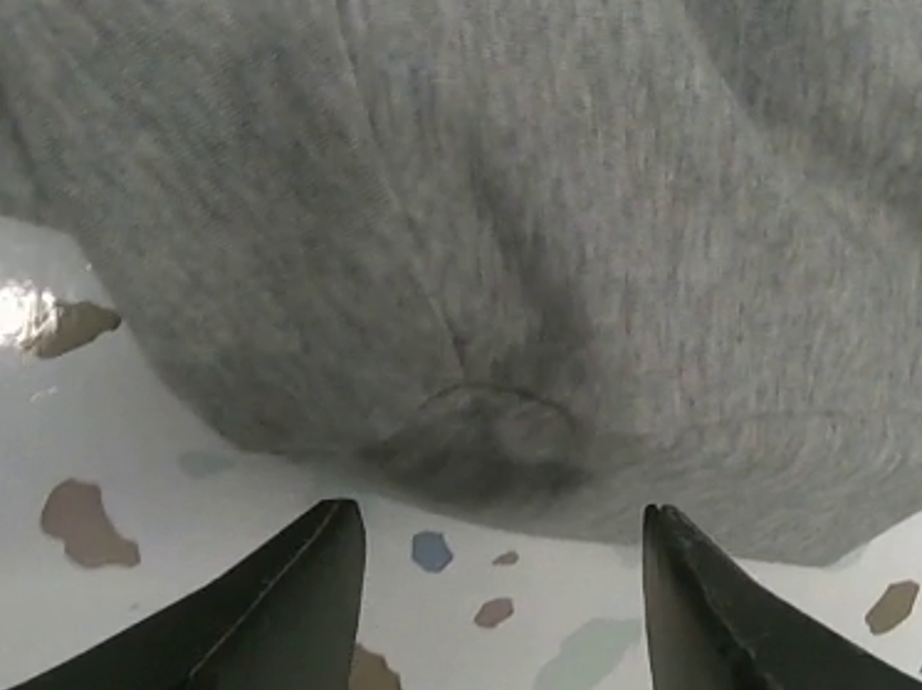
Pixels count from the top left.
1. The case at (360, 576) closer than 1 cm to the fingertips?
can't see any case
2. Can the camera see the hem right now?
yes
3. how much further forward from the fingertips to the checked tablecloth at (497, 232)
no checked tablecloth visible
